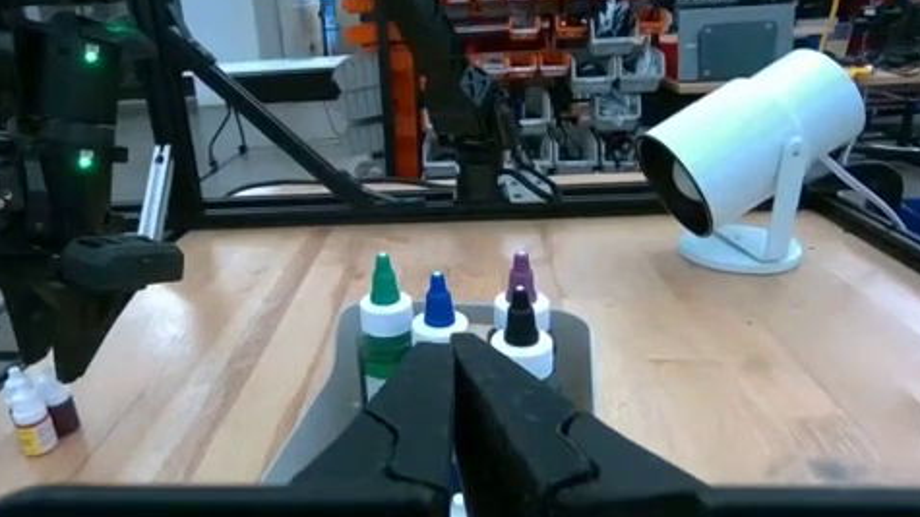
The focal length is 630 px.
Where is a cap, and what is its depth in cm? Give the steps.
Location: (521, 316)
Edges: (521, 287), (521, 345)
Size in the image = 345 - 287 = 58 px
Real size ≈ 2.5 cm
Depth = focal length · real size / size in the image = 630 · 2.5 / 58 = 27.2 cm
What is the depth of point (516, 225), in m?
0.705
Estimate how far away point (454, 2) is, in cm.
218.6
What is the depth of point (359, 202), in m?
0.747
